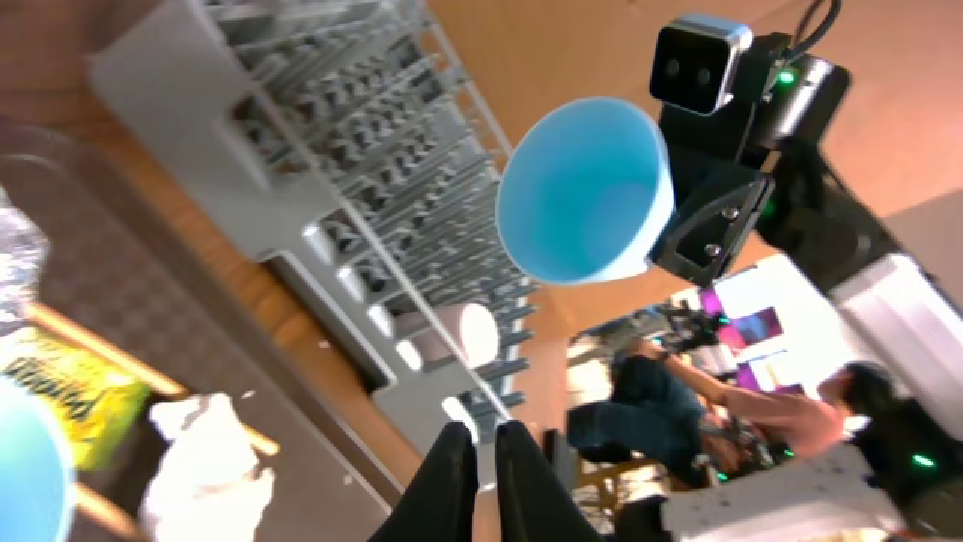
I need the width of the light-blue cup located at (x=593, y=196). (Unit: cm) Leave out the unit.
7.6
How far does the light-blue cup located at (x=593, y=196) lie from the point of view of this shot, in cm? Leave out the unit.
22.1
